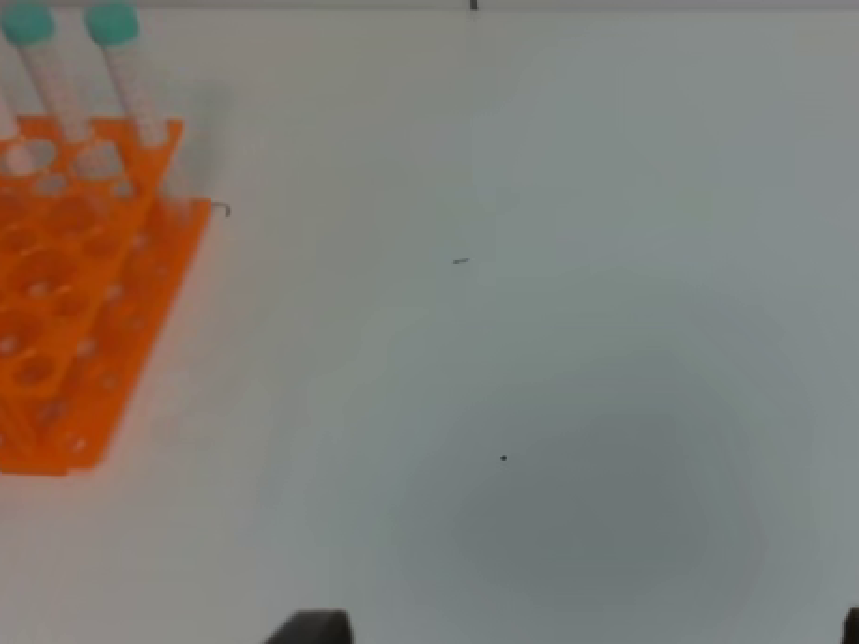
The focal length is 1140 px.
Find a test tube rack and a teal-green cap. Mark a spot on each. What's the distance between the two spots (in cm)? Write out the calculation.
Test tube rack: at (72, 261), depth ≈ 46.0 cm
Teal-green cap: at (113, 23), depth ≈ 47.4 cm
Offset in the image plane ≈ 10.0 cm
Depth offset = 47.4 - 46.0 = 1.4 cm
Distance = √(offset in the image plane² + depth offset²) = √(10.0² + 1.4²) = 10.1 cm
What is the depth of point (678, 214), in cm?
55.9
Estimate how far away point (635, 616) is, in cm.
41.4
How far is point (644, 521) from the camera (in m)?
0.441
